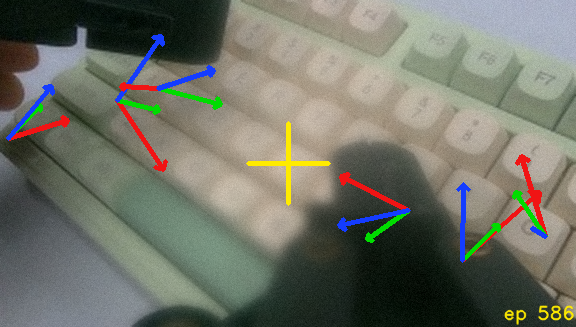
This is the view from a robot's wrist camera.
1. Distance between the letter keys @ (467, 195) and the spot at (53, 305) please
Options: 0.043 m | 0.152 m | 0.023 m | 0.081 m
0.152 m
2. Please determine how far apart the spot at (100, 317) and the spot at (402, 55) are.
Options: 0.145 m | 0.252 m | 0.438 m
0.145 m
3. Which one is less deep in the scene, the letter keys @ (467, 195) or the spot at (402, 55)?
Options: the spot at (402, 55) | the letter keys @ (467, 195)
the letter keys @ (467, 195)
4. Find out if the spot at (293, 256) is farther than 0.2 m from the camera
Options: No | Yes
No
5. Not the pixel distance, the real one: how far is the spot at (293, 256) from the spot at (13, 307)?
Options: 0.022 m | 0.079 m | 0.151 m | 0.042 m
0.151 m
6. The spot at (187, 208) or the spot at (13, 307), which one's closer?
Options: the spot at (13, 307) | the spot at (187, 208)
the spot at (187, 208)
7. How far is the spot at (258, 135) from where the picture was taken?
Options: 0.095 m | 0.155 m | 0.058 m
0.155 m
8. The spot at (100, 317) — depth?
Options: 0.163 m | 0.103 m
0.163 m
